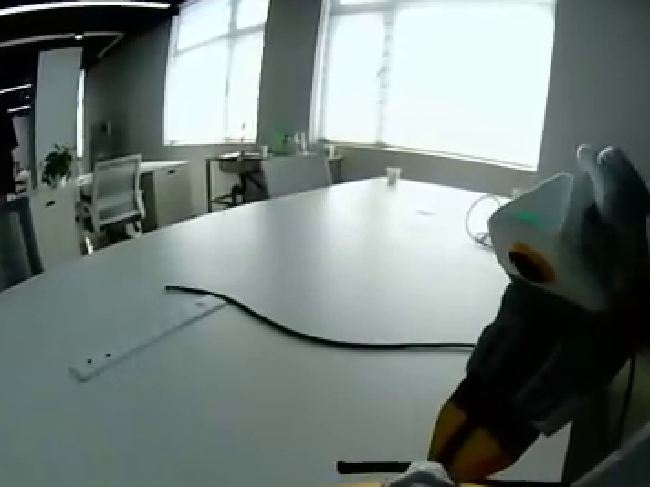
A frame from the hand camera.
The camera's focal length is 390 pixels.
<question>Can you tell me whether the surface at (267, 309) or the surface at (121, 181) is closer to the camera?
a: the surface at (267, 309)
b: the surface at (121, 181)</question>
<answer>a: the surface at (267, 309)</answer>
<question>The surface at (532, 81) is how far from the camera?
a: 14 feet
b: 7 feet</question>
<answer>b: 7 feet</answer>
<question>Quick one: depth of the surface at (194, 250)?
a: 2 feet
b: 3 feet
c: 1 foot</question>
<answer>b: 3 feet</answer>
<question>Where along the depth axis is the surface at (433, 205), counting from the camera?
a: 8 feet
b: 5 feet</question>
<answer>b: 5 feet</answer>
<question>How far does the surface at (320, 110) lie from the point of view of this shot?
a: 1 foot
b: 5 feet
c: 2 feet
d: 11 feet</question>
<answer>d: 11 feet</answer>
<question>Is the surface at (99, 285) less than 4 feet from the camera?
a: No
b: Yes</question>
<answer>b: Yes</answer>
